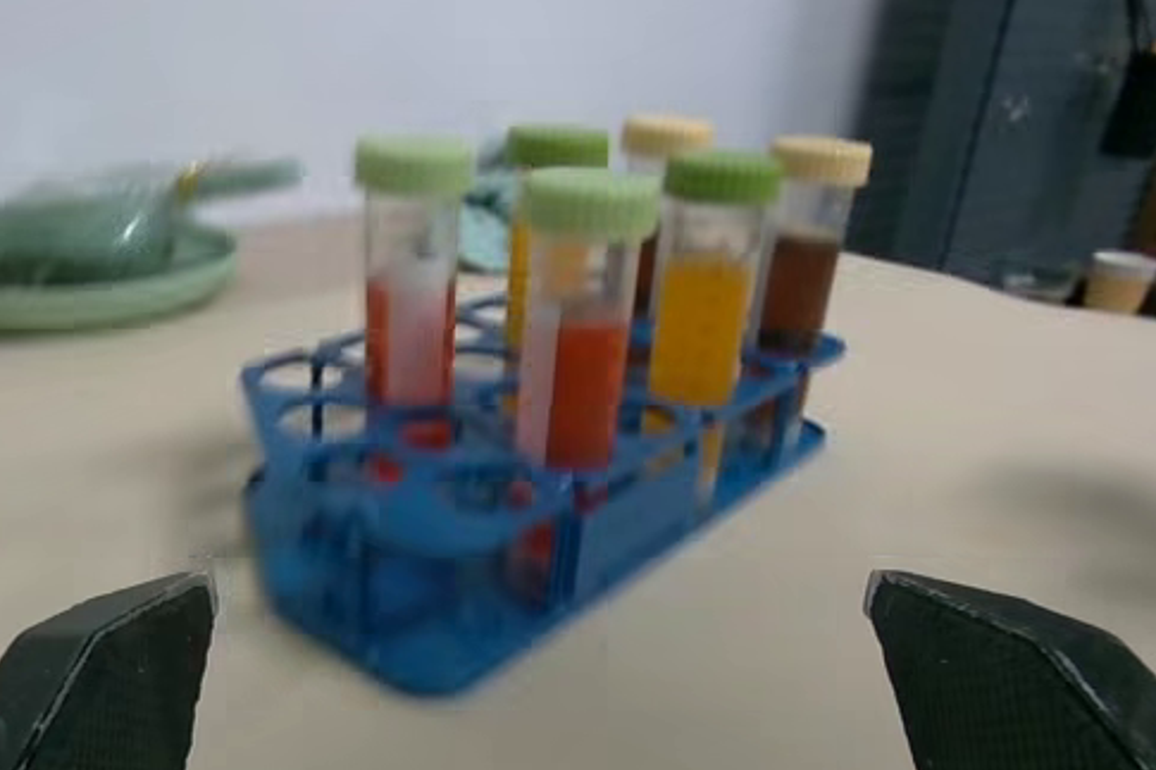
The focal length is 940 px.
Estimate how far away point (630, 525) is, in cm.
29.4
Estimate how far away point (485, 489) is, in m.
0.252
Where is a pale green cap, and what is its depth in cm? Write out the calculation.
Pixel: (415, 168)
Opposite edges: (356, 166), (473, 166)
Size in the image = 473 − 356 = 117 px
Actual size ≈ 3.3 cm
Depth = focal length × actual size / size in the image = 940 × 3.3 / 117 = 26.5 cm
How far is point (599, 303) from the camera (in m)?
0.237
